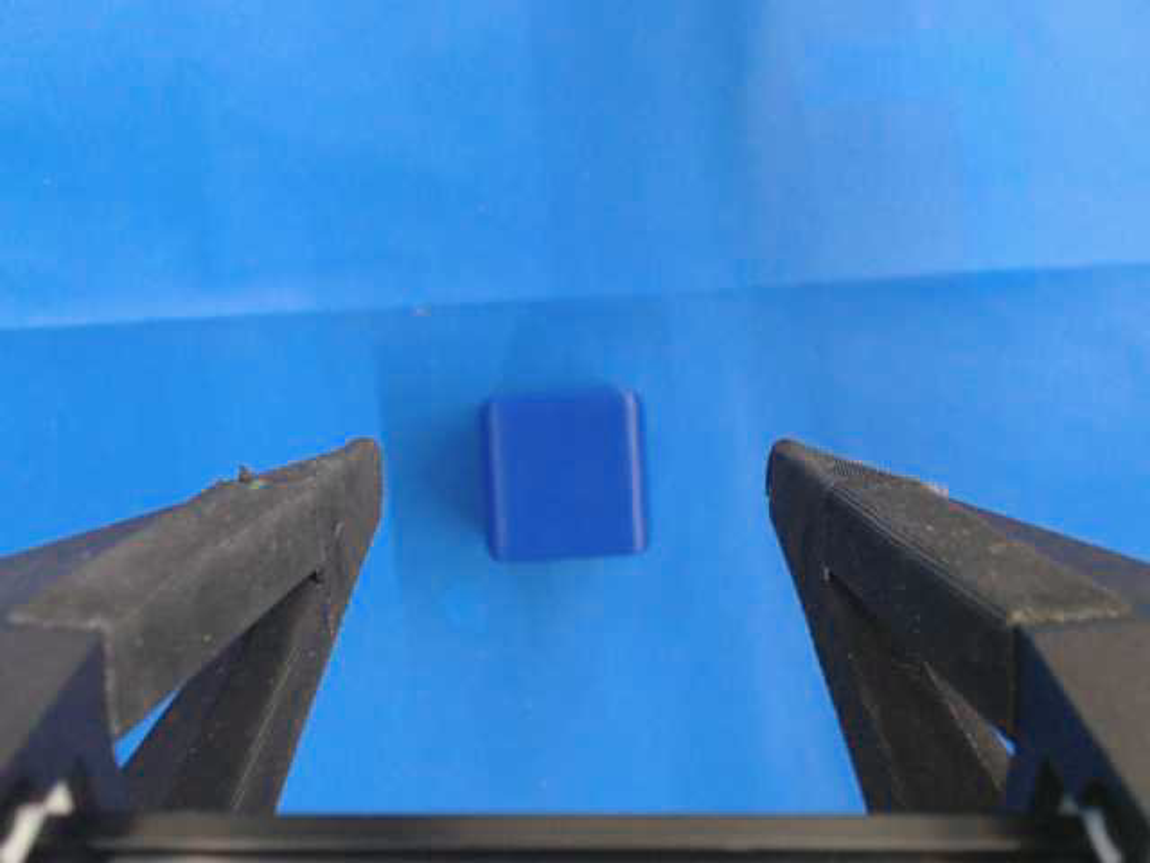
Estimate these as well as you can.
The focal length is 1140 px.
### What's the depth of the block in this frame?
around 0.280 m

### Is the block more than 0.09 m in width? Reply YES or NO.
NO

